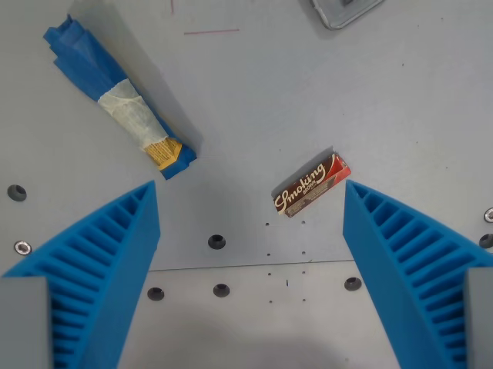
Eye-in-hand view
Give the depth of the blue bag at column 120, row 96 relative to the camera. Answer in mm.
378mm
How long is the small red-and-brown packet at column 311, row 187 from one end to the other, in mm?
76mm
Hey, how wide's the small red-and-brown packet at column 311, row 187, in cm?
2.5cm
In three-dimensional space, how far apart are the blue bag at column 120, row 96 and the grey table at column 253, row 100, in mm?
113mm
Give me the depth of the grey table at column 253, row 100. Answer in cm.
41.2cm
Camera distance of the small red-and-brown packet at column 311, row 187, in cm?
42.5cm
